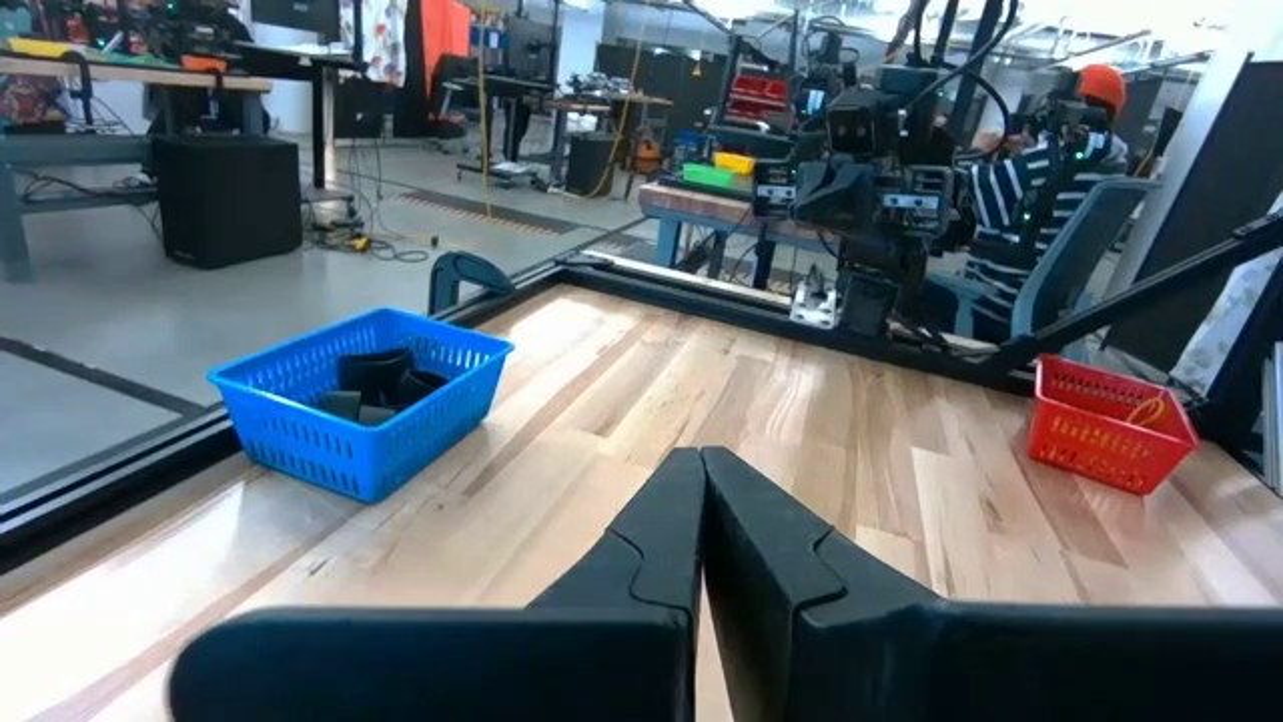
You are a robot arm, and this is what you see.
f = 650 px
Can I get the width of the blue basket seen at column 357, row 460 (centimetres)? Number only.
16.1
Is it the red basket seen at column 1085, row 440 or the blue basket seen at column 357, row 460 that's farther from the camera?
red basket
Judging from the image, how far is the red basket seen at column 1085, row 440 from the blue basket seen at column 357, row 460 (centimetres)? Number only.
53.8
